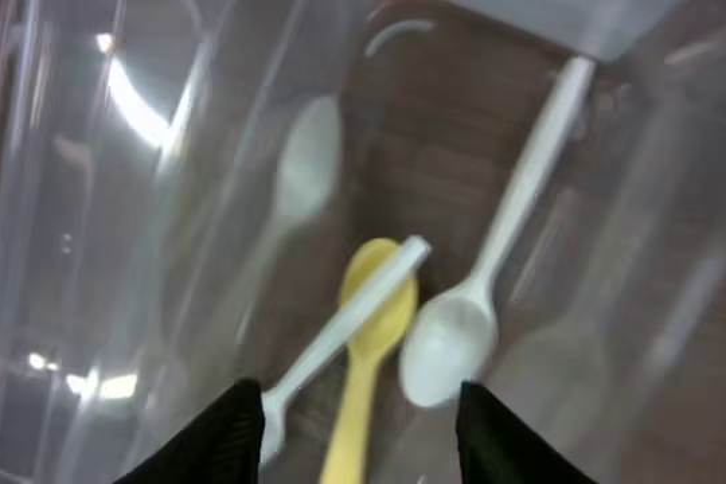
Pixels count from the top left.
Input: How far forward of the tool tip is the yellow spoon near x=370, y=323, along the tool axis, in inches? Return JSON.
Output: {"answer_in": 3.7}
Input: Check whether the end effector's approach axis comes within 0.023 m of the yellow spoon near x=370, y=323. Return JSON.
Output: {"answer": false}
